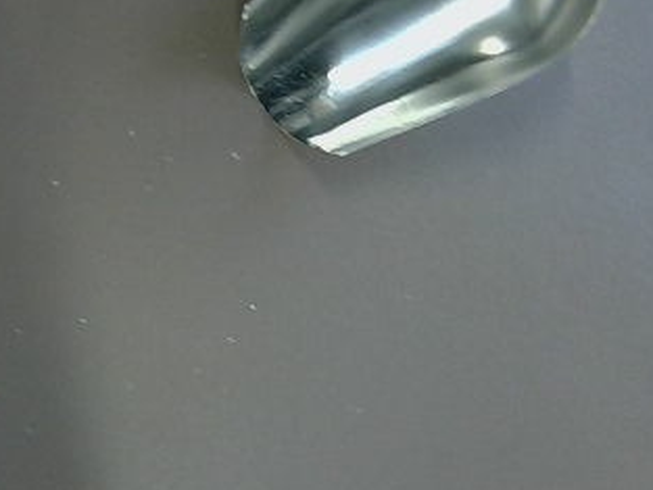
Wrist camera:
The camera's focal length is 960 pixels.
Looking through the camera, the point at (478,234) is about 41.3 cm away.
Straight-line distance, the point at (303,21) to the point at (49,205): 12.7 cm.
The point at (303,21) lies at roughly 37.2 cm from the camera.
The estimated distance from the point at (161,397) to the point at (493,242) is 15.1 cm.
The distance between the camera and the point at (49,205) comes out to 38.6 cm.
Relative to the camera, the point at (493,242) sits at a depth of 41.4 cm.
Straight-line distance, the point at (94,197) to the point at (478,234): 16.0 cm.
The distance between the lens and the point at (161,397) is 39.9 cm.
